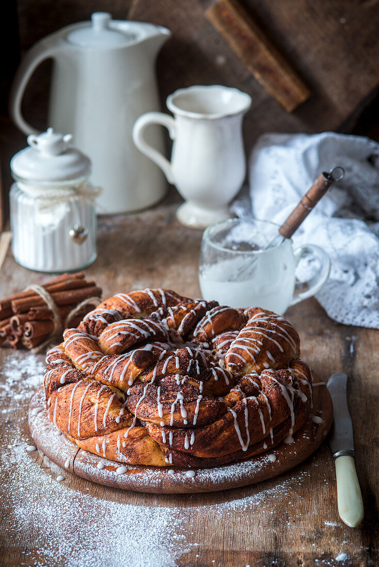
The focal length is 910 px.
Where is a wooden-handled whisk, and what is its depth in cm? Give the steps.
Location: (295, 216)
Endpoints: (237, 280), (340, 166)
Apparent span = √((340 - 237)² + (280 - 166)²) = 154 px
Actual span ≈ 14.7 cm
Distance = focal length × actual span / apparent span = 910 × 14.7 / 154 = 86.9 cm
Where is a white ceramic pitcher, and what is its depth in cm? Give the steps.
Location: (102, 102)
Endpoints: (80, 22), (133, 209)
Apparent span = √((133 - 80)² + (209 - 22)²) = 194 px
Actual span ≈ 23.6 cm
Distance = focal length × actual span / apparent span = 910 × 23.6 / 194 = 110.7 cm
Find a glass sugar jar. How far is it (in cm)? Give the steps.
Location: (52, 205)
Endpoints: (48, 129), (56, 271)
Apparent span = √((56 - 48)² + (271 - 129)²) = 142 px
Actual span ≈ 15.6 cm
Distance = focal length × actual span / apparent span = 910 × 15.6 / 142 = 100.0 cm
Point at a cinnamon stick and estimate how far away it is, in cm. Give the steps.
Location: (57, 298)
Endpoints: (12, 306), (100, 290)
Apparent span = √((100 - 12)² + (306 - 290)²) = 89 px
Actual span ≈ 8.9 cm
Distance = focal length × actual span / apparent span = 910 × 8.9 / 89 = 91.0 cm
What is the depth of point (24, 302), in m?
0.894
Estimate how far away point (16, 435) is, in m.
0.781
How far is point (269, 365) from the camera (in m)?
0.758
